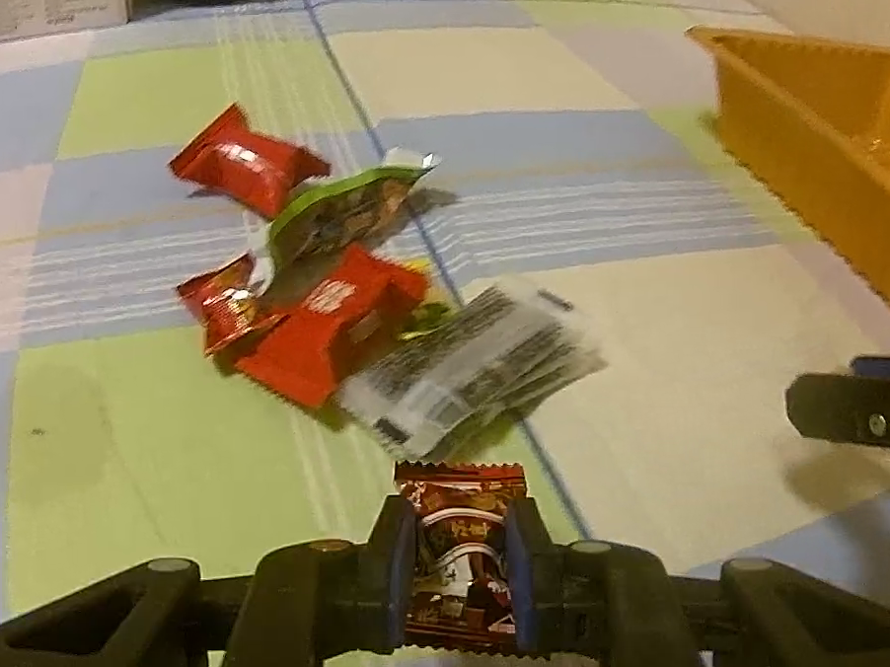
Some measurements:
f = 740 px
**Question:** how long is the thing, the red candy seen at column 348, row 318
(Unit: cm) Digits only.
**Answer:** 6.3

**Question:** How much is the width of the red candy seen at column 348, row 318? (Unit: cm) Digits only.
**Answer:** 3.1

